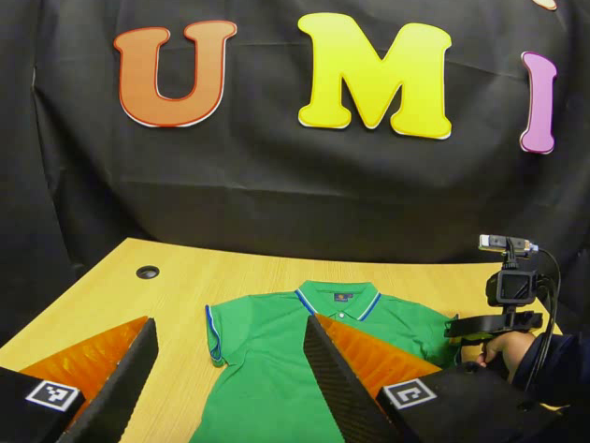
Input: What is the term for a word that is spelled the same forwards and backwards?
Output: Such a word is called a palindrome.
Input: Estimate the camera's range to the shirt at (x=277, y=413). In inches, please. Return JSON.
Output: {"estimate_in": 12.8}
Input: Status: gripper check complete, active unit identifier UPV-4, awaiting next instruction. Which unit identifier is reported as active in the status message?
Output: The active unit identifier is UPV-4.
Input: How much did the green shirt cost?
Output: The price of the shirt cannot be determined from the photo.
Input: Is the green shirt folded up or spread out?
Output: Spread out
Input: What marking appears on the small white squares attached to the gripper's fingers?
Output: Each square bears a black-and-white, pixelated marker pattern.
